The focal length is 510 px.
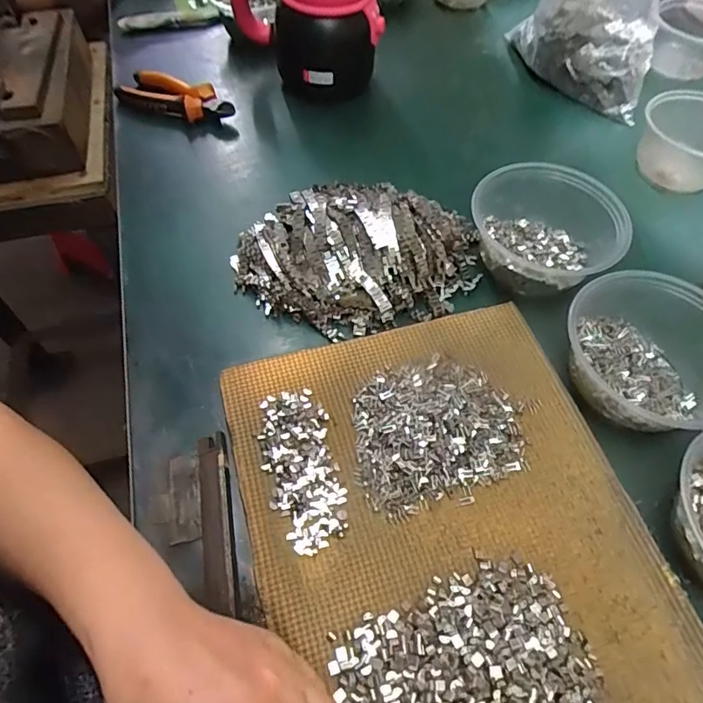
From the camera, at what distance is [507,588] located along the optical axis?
1.068 ft

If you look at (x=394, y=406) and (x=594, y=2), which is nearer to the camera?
(x=394, y=406)

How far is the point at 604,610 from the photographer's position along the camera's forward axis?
0.330m

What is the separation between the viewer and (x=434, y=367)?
1.359ft

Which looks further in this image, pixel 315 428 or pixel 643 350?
pixel 643 350

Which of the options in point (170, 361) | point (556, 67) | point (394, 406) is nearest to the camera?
point (394, 406)

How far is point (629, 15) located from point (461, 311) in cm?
42.7

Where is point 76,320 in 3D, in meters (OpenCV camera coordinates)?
(-0.647, -0.073, 1.203)

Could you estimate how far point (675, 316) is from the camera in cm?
41.4

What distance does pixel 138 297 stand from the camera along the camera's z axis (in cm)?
45.7

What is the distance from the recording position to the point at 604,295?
42.7 cm

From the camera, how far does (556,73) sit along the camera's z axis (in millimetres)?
626

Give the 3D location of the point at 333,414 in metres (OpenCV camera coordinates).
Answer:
(-0.014, 0.048, 0.391)

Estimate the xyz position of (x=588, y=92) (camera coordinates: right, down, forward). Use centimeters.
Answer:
(28.8, -31.5, 62.0)

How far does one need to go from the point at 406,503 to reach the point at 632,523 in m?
0.159

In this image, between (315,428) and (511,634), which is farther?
(315,428)

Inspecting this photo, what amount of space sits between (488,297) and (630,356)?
0.416 ft

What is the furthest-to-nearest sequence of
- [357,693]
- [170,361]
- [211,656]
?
[170,361], [357,693], [211,656]

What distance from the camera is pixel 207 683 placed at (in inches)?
8.92

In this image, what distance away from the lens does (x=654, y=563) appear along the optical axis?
34.3 centimetres

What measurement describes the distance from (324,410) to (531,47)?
0.546m

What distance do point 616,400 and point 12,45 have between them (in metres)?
0.713

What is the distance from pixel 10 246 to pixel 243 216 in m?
0.909
